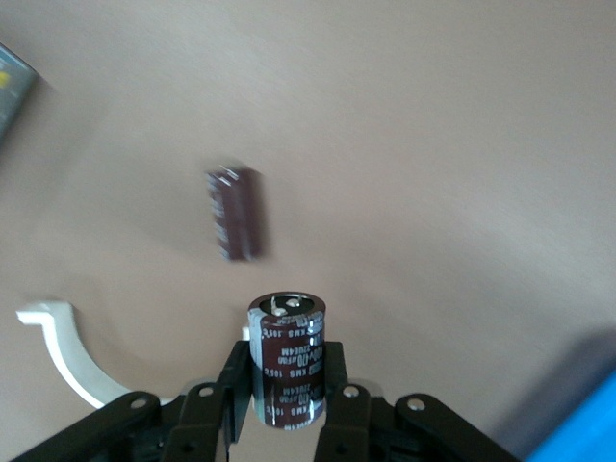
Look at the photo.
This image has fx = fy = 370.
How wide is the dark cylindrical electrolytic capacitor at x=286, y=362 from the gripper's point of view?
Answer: ~2.8 centimetres.
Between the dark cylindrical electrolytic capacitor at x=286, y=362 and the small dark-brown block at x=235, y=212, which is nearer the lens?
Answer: The dark cylindrical electrolytic capacitor.
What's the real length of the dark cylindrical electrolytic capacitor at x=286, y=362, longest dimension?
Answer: ~5.4 centimetres.
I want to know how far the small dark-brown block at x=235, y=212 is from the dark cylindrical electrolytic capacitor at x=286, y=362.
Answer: ~13.3 centimetres.
